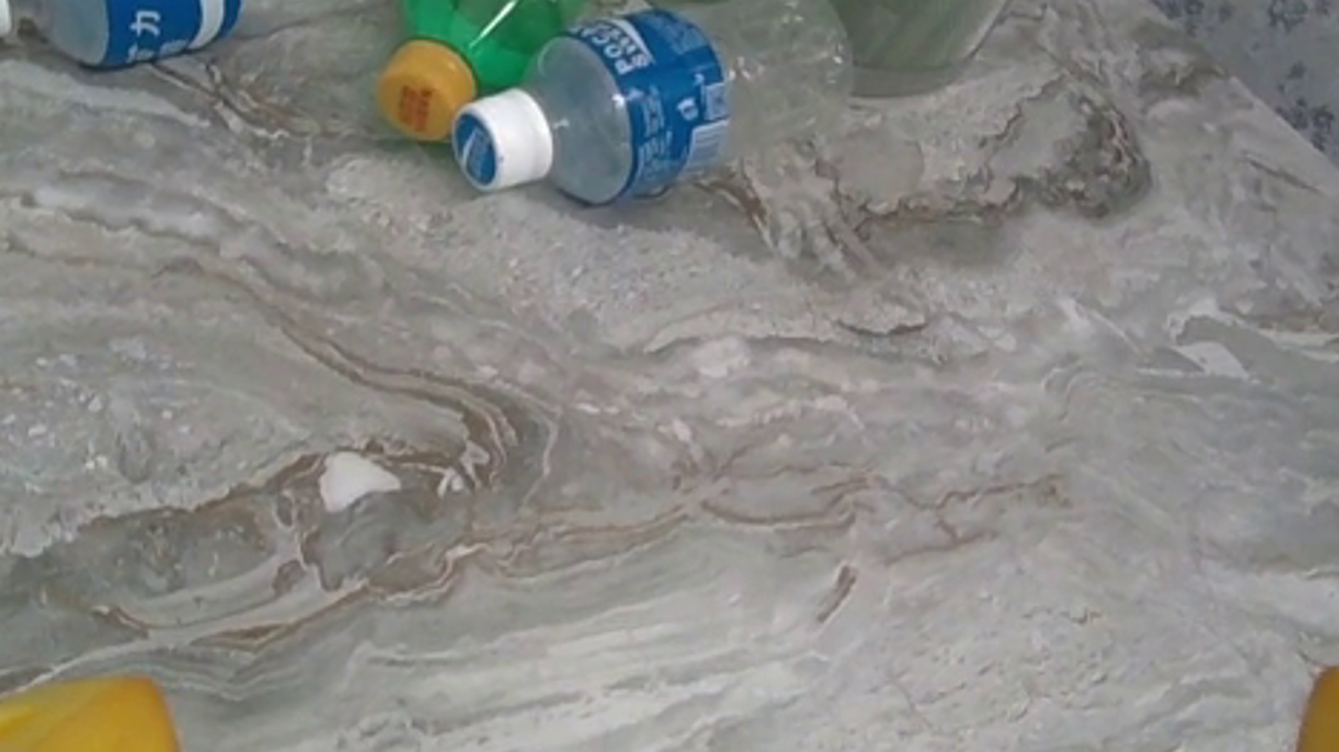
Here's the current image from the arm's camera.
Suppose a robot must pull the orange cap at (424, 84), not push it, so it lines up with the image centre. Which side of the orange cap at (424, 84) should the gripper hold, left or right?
right
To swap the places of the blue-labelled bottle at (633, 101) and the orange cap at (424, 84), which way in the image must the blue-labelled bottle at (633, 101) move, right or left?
left
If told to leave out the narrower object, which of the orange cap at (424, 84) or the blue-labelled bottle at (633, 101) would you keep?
the blue-labelled bottle
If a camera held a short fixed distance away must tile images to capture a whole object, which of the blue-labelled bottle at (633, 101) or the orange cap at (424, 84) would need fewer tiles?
the orange cap
